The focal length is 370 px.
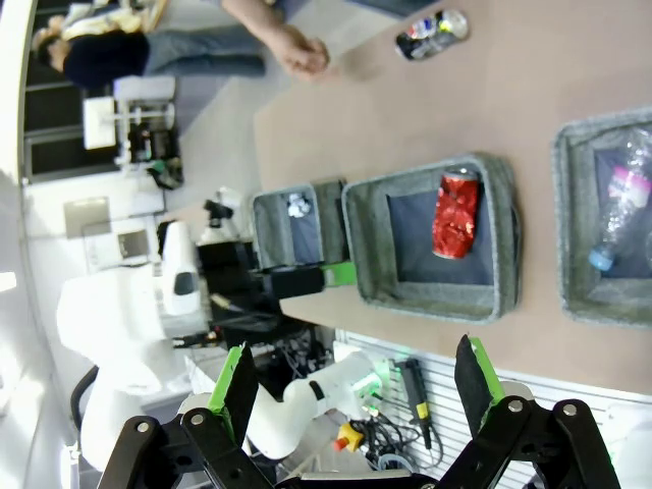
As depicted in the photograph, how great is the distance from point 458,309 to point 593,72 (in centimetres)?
39.5

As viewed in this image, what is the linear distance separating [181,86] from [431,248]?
15.826 ft

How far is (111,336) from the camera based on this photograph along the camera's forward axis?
0.342 m

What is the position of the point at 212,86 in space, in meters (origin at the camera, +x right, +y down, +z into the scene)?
(-1.154, -1.742, 3.552)

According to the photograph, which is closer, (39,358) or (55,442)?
(55,442)

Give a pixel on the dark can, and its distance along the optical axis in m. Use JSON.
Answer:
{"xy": [433, 34], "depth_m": 0.472}

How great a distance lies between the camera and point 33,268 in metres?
4.374

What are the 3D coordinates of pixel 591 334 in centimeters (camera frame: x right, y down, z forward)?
(35.7, 10.9, 40.1)

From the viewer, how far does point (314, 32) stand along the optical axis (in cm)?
208.1

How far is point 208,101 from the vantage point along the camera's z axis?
145.88 inches

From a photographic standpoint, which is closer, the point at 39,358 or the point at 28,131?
the point at 39,358

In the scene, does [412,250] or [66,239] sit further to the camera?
[66,239]

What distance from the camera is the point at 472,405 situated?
115 mm

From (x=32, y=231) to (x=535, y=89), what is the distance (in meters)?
6.092

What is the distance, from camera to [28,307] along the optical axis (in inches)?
150.06

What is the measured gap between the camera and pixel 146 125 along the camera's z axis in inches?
181.54

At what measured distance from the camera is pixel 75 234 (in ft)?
15.838

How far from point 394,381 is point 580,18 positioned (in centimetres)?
89.2
